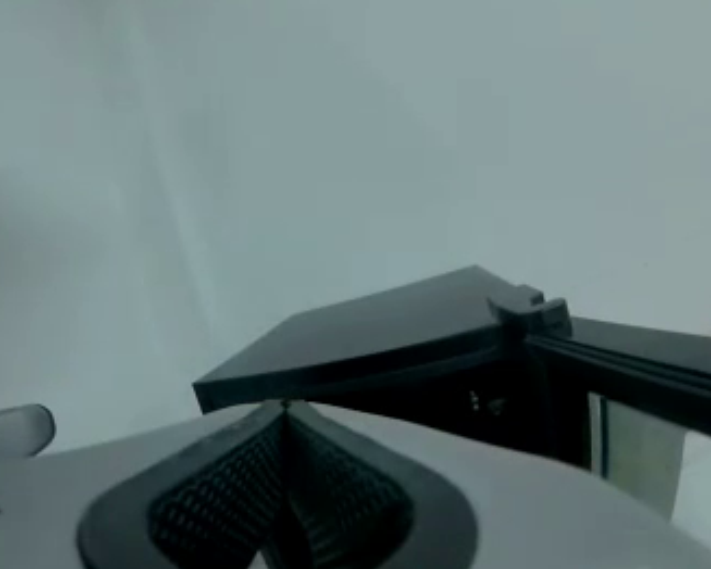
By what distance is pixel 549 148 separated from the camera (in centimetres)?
55.6

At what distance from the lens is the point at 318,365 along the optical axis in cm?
31.9

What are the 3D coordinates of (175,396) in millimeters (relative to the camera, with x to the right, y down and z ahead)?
(-411, 275, 681)

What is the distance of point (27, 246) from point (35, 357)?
207mm

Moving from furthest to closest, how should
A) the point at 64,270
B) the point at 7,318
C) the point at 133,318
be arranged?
the point at 133,318 > the point at 64,270 > the point at 7,318

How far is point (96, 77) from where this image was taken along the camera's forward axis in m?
0.605

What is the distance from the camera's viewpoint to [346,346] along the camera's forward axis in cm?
35.0

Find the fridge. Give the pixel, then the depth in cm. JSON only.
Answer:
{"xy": [392, 339], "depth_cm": 33.0}

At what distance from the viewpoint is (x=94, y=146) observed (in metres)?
0.588

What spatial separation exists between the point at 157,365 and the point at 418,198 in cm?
66.7

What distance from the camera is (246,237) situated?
0.662 metres

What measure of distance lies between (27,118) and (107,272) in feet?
1.289

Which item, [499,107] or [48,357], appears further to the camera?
[499,107]

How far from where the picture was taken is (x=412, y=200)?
23.96 inches

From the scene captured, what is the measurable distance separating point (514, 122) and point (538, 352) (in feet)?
1.628

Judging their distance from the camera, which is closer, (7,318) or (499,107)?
(7,318)

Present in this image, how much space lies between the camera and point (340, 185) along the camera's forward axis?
0.621 metres

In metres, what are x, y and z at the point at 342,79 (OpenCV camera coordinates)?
(-0.013, -0.409, 0.584)
